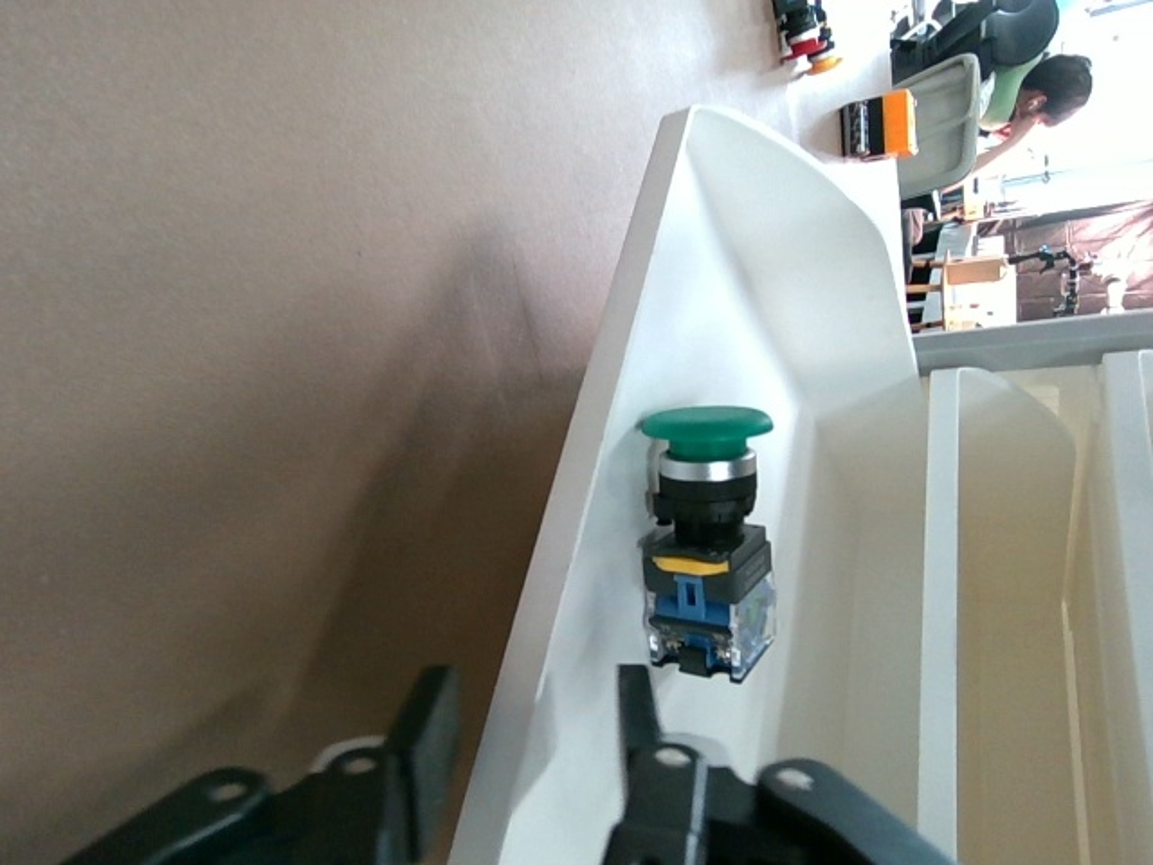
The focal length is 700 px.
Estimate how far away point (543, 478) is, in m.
0.302
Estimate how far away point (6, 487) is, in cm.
14.1
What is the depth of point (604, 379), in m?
0.188
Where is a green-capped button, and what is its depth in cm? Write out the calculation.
Position in the image: (707, 433)
Edges: (645, 433), (764, 433)
Apparent size = 764 - 645 = 119 px
Physical size ≈ 3.3 cm
Depth = focal length × physical size / apparent size = 700 × 3.3 / 119 = 19.4 cm
